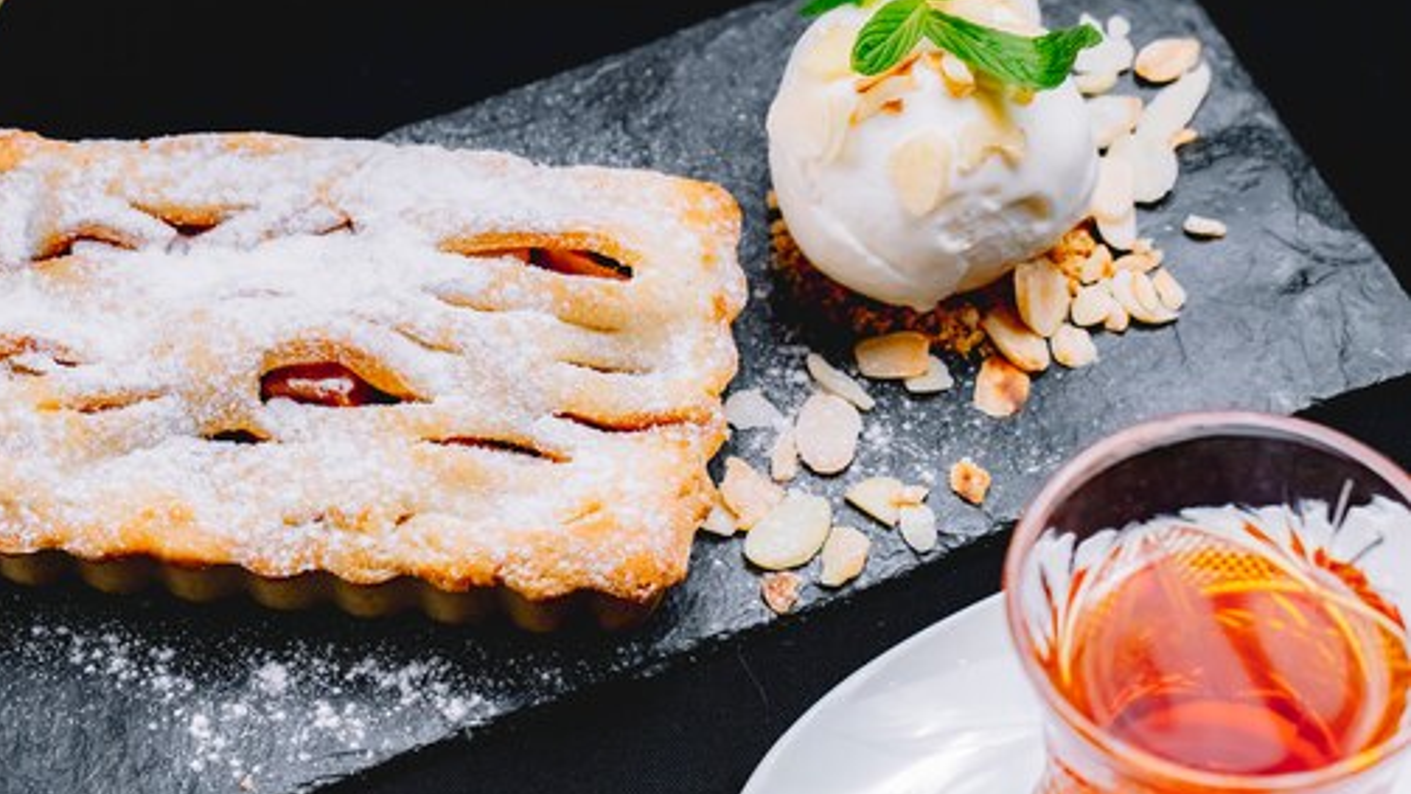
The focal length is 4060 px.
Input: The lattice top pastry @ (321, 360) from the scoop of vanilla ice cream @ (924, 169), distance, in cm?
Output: 10.1 centimeters
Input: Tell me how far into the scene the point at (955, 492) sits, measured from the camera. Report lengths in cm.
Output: 65.7 centimeters
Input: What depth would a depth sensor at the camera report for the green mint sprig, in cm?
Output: 64.4 centimeters
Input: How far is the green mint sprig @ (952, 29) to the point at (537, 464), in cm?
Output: 9.5 centimeters
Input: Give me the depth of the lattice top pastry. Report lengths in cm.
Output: 64.7 centimeters
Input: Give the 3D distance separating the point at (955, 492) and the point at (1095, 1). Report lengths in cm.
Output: 10.4 centimeters
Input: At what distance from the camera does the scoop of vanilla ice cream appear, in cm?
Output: 64.6 centimeters
